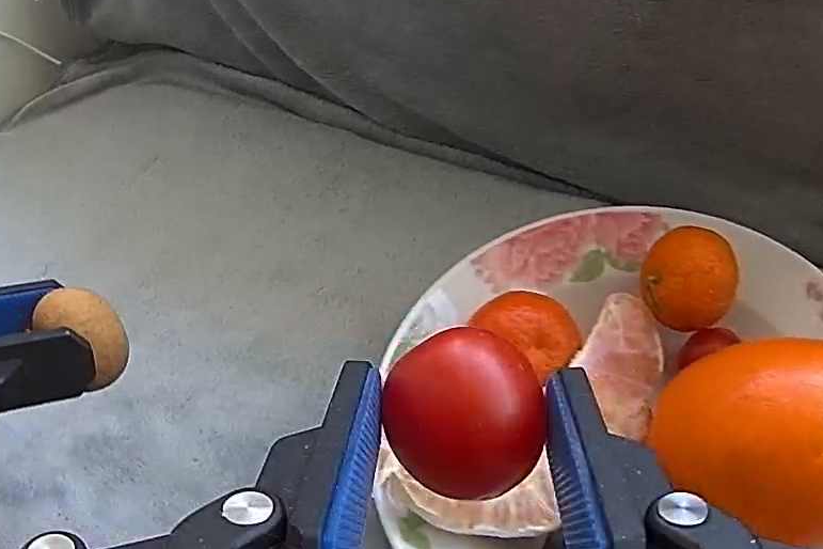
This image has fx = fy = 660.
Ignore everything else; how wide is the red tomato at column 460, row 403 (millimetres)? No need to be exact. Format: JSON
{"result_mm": 30}
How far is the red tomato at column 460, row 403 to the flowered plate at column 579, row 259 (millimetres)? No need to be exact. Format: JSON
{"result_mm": 147}
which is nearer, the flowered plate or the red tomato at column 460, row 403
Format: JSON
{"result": "red tomato"}
